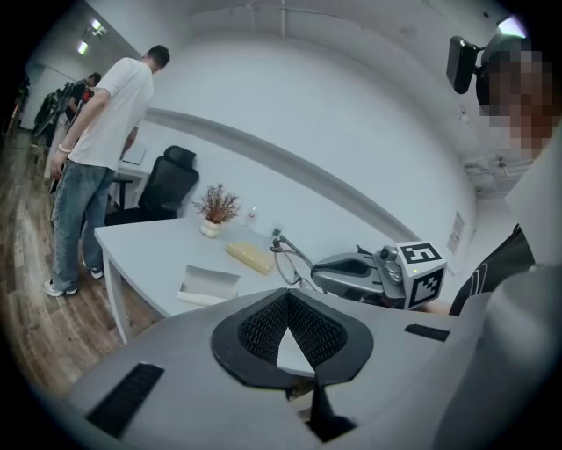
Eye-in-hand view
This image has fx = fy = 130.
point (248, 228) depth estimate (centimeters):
116.3
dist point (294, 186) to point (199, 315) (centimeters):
115.9
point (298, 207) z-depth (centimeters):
116.2
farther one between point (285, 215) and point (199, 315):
point (285, 215)
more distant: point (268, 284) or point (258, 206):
point (258, 206)
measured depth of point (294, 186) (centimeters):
114.4
